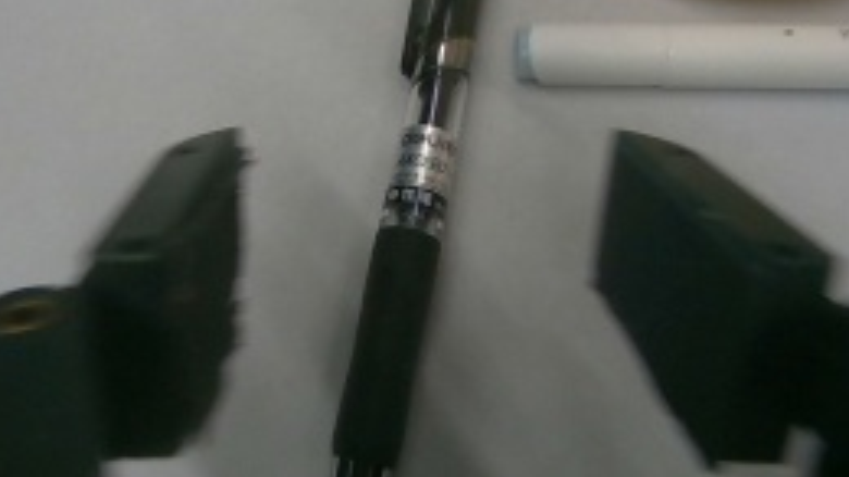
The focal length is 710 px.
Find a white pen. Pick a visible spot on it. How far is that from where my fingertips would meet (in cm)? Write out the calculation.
Where the fingertips would meet: pixel (408, 188), depth ≈ 11.2 cm
White pen: pixel (628, 53), depth ≈ 13.9 cm
Ahead = object depth - fingertip depth = 13.9 - 11.2 = 2.7 cm
Right of the fingertips ≈ 4.5 cm
Down from the fingertips ≈ -2.5 cm
Straight-line distance = sqrt(ahead^2 + right^2 + down^2) = sqrt(2.7^2 + 4.5^2 + (-2.5)^2) = 5.8 cm
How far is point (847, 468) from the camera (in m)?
0.06
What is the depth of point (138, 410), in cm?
7.1
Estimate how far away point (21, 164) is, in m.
0.15
